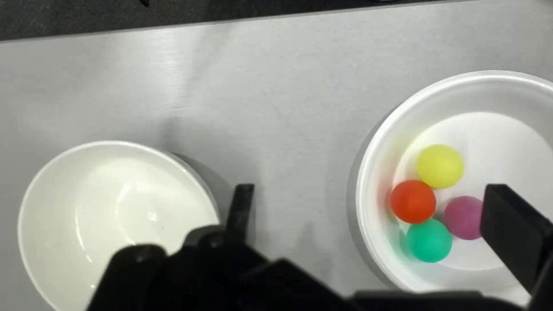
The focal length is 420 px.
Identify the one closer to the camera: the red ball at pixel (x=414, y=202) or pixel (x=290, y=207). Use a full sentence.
Checking the red ball at pixel (x=414, y=202) against pixel (x=290, y=207), the one with less depth is the red ball at pixel (x=414, y=202).
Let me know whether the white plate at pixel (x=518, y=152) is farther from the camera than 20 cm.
Yep
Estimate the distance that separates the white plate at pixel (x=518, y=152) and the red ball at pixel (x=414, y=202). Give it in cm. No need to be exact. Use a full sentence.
The Euclidean distance from the white plate at pixel (x=518, y=152) to the red ball at pixel (x=414, y=202) measures 11 cm.
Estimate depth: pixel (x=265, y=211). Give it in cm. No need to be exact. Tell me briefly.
The camera sees pixel (x=265, y=211) at a depth of 42 cm.
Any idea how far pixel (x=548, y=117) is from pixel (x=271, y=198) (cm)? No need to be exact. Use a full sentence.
Measured point to point, pixel (x=548, y=117) and pixel (x=271, y=198) are 26 cm apart.
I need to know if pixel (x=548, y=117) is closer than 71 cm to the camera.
Yep
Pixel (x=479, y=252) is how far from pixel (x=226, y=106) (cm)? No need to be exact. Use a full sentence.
The direct distance between pixel (x=226, y=106) and pixel (x=479, y=252) works out to 28 cm.
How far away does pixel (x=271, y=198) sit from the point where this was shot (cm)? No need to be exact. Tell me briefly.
Pixel (x=271, y=198) sits 42 cm from the camera.
